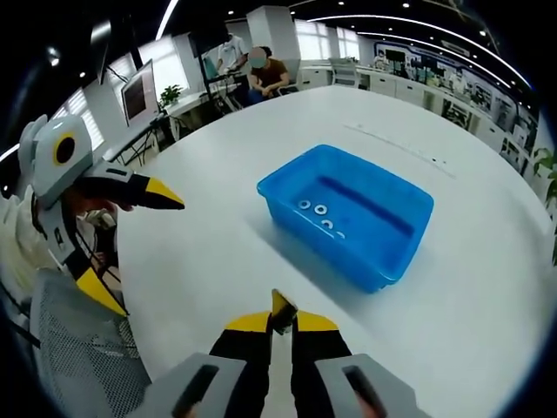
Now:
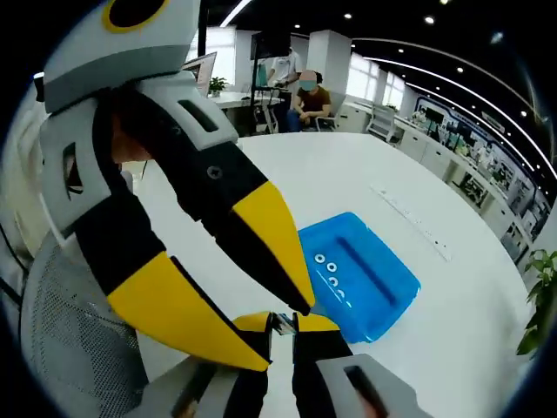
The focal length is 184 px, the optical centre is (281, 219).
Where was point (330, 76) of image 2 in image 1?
[279, 47]
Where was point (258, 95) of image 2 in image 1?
[213, 87]
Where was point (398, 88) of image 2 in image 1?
[351, 40]
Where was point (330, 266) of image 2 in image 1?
[318, 209]
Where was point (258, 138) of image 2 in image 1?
[220, 120]
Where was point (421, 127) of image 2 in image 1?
[386, 70]
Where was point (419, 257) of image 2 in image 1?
[420, 177]
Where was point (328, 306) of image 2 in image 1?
[328, 253]
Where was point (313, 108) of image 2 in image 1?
[272, 81]
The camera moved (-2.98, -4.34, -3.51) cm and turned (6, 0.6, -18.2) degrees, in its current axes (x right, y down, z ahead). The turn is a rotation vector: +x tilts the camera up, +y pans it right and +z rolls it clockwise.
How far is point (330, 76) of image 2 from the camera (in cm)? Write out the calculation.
Same point in image 1: (279, 47)
Lens distortion: too large to triangulate
Depth: about 322.6 cm
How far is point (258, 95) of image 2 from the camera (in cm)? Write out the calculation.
Same point in image 1: (213, 87)
Lens distortion: too large to triangulate
Depth: about 181.8 cm
